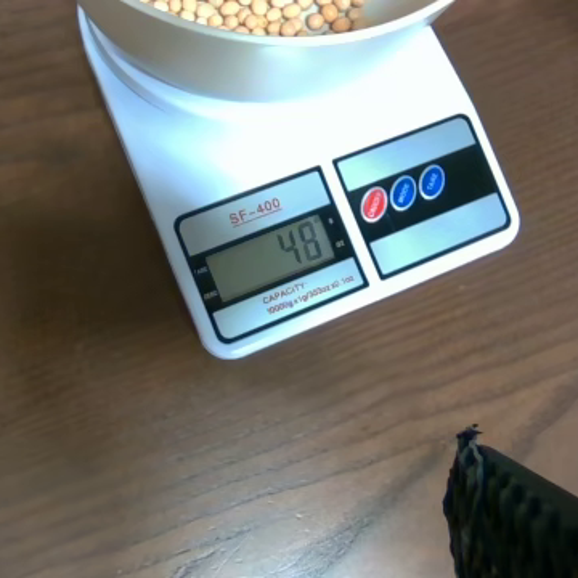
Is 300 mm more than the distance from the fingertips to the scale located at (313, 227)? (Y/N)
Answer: Y
